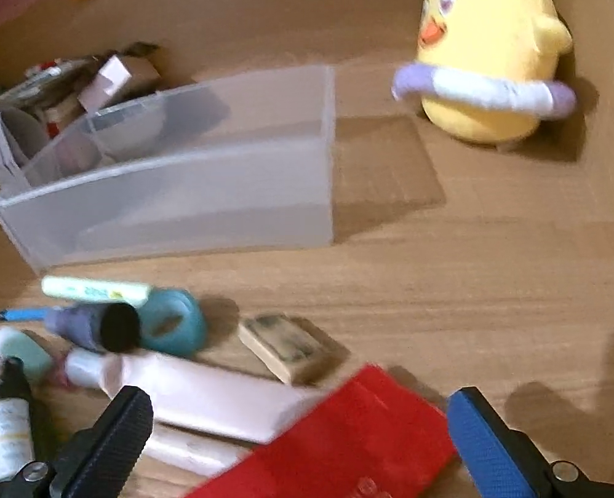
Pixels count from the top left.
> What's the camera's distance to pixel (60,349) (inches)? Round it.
8 in
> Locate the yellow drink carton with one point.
yellow drink carton not visible
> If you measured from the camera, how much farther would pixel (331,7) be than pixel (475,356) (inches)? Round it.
8 in
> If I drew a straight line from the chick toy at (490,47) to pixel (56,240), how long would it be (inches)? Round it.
14 in
